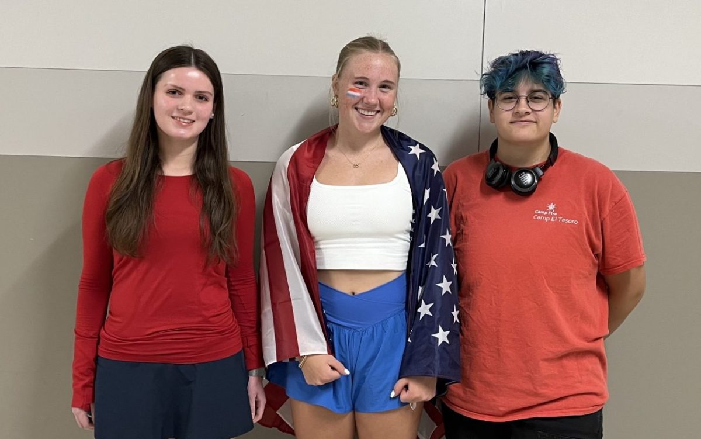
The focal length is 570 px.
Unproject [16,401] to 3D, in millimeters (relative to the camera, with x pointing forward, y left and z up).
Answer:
(1987, 1170, -637)

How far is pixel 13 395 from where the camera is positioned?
199 centimetres

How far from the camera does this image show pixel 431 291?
1569 millimetres

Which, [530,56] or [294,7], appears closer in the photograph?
[530,56]

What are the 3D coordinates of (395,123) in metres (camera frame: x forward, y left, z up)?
(1.95, -0.16, 0.33)

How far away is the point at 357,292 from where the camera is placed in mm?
1607

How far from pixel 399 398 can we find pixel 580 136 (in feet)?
3.58

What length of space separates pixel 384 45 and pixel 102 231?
0.95 metres

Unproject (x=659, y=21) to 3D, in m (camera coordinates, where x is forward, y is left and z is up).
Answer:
(1.91, -1.04, 0.67)

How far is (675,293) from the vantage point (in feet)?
6.46

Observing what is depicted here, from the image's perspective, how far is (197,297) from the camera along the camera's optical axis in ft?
5.09

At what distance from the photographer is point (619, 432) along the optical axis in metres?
2.00

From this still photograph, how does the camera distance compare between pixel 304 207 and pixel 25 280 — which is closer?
pixel 304 207

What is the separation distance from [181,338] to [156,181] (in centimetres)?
44

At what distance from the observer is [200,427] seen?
5.03 feet

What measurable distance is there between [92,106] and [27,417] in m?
1.11

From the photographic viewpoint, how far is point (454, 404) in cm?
163

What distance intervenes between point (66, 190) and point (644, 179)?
1997mm

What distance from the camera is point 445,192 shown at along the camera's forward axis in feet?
5.42

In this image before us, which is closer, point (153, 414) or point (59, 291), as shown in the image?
point (153, 414)

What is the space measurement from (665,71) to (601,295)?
831 mm
